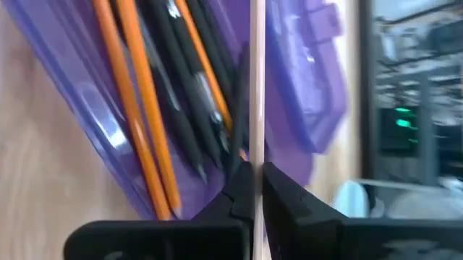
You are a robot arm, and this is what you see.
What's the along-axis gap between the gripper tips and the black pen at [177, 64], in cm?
5.8 centimetres

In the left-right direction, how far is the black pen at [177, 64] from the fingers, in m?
0.045 metres to the left

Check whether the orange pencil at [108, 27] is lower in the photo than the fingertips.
no

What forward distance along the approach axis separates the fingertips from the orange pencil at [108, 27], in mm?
42 millimetres

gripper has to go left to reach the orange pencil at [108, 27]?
yes

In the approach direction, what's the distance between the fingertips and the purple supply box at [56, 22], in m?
0.034 metres

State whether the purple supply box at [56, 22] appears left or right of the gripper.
left

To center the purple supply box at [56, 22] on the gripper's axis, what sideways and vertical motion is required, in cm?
9.9 centimetres to the left; 6.6 centimetres up

